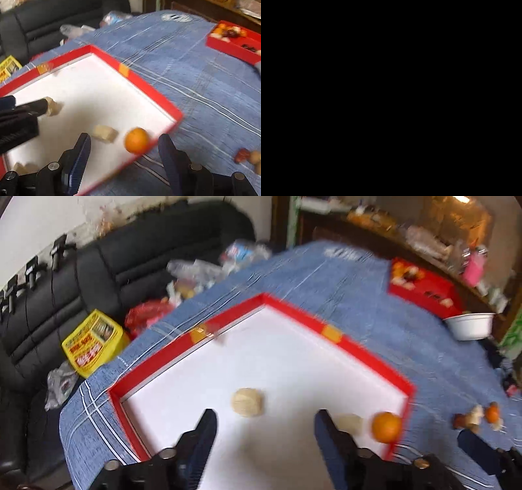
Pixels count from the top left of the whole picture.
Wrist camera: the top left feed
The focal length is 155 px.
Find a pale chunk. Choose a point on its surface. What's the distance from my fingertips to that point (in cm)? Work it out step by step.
Where the fingertips would meet: pixel (124, 142), depth ≈ 12.9 cm
Pale chunk: pixel (105, 133), depth ≈ 18.7 cm
Forward = object depth − fingertip depth = 18.7 − 12.9 = 5.8 cm
Right of the fingertips ≈ -2.4 cm
Down from the fingertips ≈ 0.4 cm
Straight-line distance = √(forward² + right² + down²) = √(5.8² + (-2.4)² + 0.4²) = 6.3 cm
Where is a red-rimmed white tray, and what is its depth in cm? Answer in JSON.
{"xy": [146, 86], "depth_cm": 24.6}
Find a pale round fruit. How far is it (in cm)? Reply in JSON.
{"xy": [53, 106], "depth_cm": 23.3}
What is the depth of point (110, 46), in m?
0.375
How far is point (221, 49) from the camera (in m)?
0.361
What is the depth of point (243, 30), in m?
0.410
